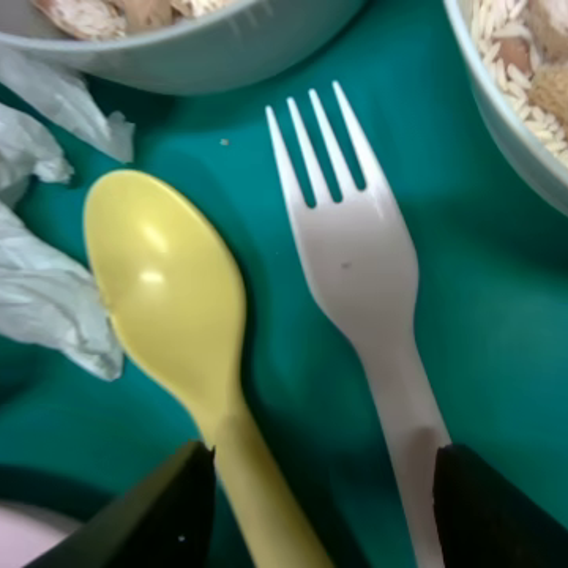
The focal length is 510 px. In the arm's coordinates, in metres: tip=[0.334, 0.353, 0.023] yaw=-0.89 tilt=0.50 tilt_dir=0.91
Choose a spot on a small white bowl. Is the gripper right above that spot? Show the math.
Small white bowl: pixel (220, 52)
Where the gripper would land: (335, 435)
Offset right in the image: about -0.019 m
Offset up in the image: about 0.078 m
Image right, in the arm's axes = (cos(yaw), sin(yaw)) = (cos(-0.89), sin(-0.89)) = (0.629, -0.777)
Image up, in the arm's axes = (-sin(yaw), cos(yaw)) = (0.777, 0.629)
Move = offset right * image right + offset up * image up = -0.019 * (0.629, -0.777) + 0.078 * (0.777, 0.629) = (0.049, 0.064) m
New position = tip + move = (0.334, 0.353) + (0.049, 0.064) = (0.383, 0.417) m
Distance to move = sqrt(0.049^2 + 0.064^2) = 0.081 m
Lined up (within 0.02 m)? 0.081 >= 0.02, so no
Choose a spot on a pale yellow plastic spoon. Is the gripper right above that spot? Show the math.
Pale yellow plastic spoon: pixel (163, 262)
Where the gripper would land: (335, 435)
Offset right in the image: about -0.040 m
Offset up in the image: about 0.041 m
Image right, in the arm's axes = (cos(yaw), sin(yaw)) = (cos(-0.89), sin(-0.89)) = (0.629, -0.777)
Image up, in the arm's axes = (-sin(yaw), cos(yaw)) = (0.777, 0.629)
Move = offset right * image right + offset up * image up = -0.040 * (0.629, -0.777) + 0.041 * (0.777, 0.629) = (0.007, 0.057) m
New position = tip + move = (0.334, 0.353) + (0.007, 0.057) = (0.341, 0.410) m
Distance to move = sqrt(0.007^2 + 0.057^2) = 0.057 m
Lined up (within 0.02 m)? 0.057 >= 0.02, so no
